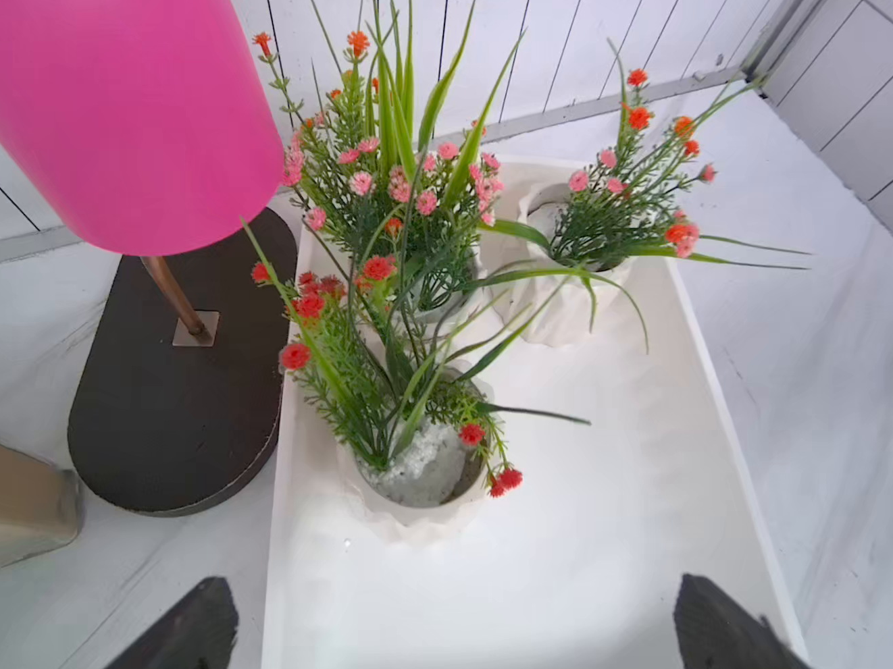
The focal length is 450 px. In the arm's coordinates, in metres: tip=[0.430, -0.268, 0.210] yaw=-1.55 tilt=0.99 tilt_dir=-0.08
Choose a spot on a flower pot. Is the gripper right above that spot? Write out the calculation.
Flower pot: pixel (560, 328)
Going straight down, the gripper lands at: (393, 606)
Error right in the image ≈ 0.110 m
Error up in the image ≈ 0.164 m
Image right, in the arm's axes = (cos(yaw), sin(yaw)) = (cos(-1.55), sin(-1.55)) = (0.021, -1.000)
Image up, in the arm's axes = (-sin(yaw), cos(yaw)) = (1.000, 0.021)
Move = error right · image right + error up · image up = 0.110 · (0.021, -1.000) + 0.164 · (1.000, 0.021) = (0.166, -0.107) m
New position = tip + move = (0.430, -0.268) + (0.166, -0.107) = (0.596, -0.375) m
Length of the move = √(0.166² + (-0.107)²) = 0.197 m
Lined up (within 0.02 m)? 0.197 ≥ 0.02, so no
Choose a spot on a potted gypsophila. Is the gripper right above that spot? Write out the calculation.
Potted gypsophila: pixel (605, 218)
Going straight down, the gripper lands at: (393, 606)
Error right in the image ≈ 0.110 m
Error up in the image ≈ 0.187 m
Image right, in the arm's axes = (cos(yaw), sin(yaw)) = (cos(-1.55), sin(-1.55)) = (0.021, -1.000)
Image up, in the arm's axes = (-sin(yaw), cos(yaw)) = (1.000, 0.021)
Move = error right · image right + error up · image up = 0.110 · (0.021, -1.000) + 0.187 · (1.000, 0.021) = (0.189, -0.106) m
New position = tip + move = (0.430, -0.268) + (0.189, -0.106) = (0.619, -0.374) m
Length of the move = √(0.189² + (-0.106)²) = 0.217 m
Lined up (within 0.02 m)? 0.217 ≥ 0.02, so no
